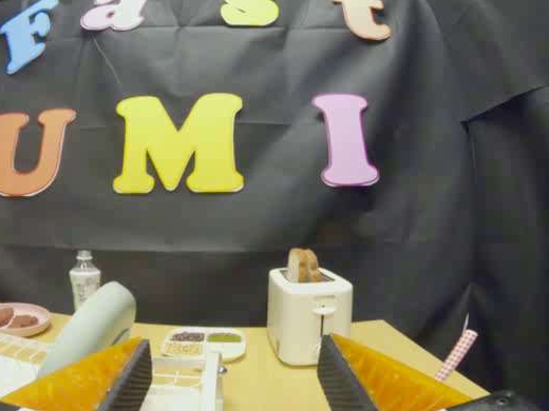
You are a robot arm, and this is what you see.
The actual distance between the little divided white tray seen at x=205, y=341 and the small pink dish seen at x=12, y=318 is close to 471 millimetres.
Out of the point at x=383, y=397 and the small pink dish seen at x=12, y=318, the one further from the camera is the small pink dish seen at x=12, y=318.
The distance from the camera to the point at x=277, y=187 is 821 millimetres.
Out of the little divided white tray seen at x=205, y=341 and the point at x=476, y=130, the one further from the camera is the point at x=476, y=130.
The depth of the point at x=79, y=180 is 751 millimetres.
